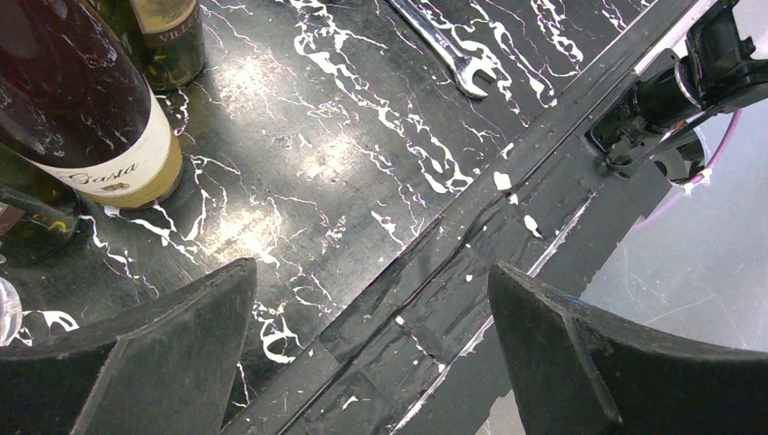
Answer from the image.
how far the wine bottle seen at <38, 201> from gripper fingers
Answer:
approx 23.4 cm
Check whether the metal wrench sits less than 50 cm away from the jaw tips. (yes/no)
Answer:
yes
